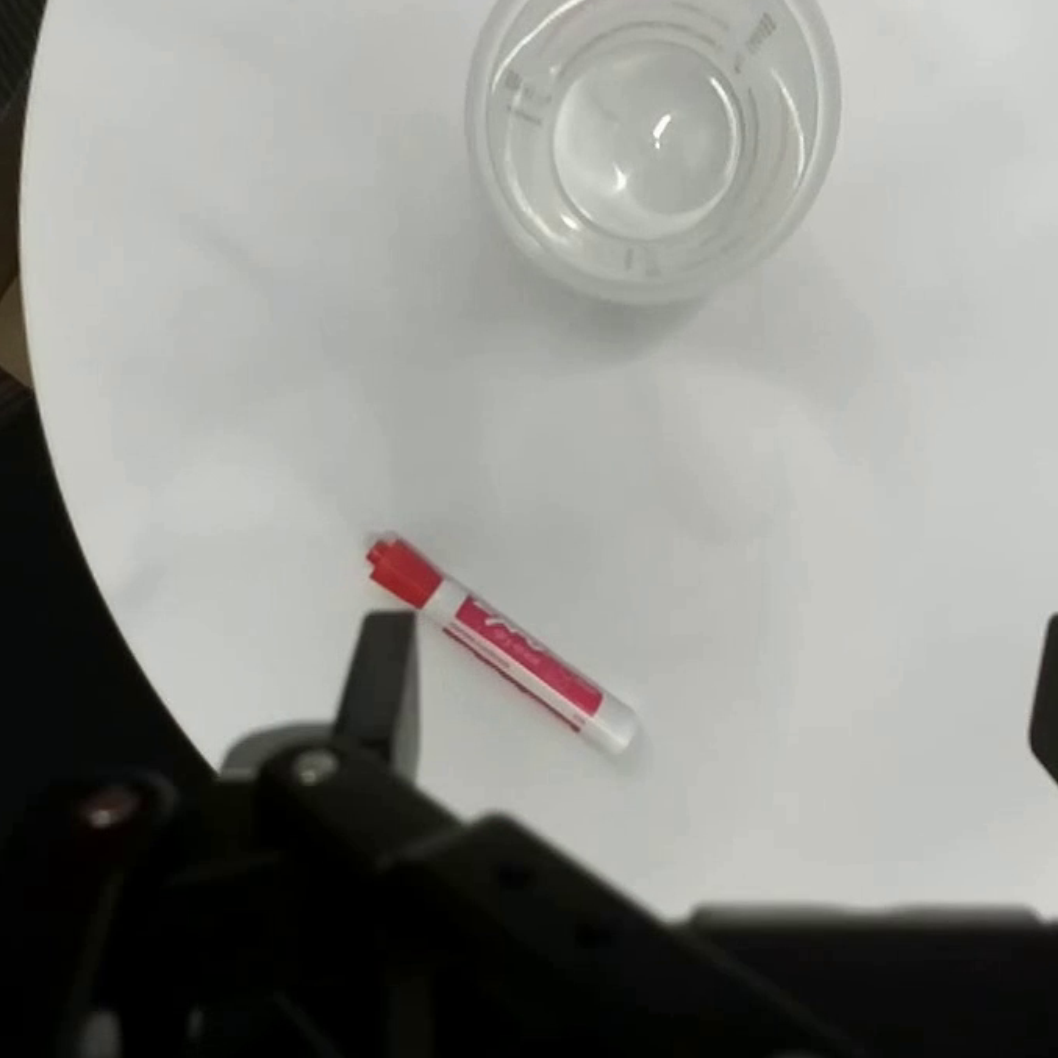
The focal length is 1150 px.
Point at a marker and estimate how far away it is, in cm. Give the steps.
Pixel: (599, 716)
Edge pixels: (370, 549), (631, 740)
Size in pixels = sqrt((631 - 370)^2 + (740 - 549)^2) = 323 px
Physical size: about 12.2 cm
Depth = focal length * physical size / size in pixels = 1150 * 12.2 / 323 = 43.4 cm
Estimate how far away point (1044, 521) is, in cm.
40.9
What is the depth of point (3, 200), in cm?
91.3
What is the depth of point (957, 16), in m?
0.372
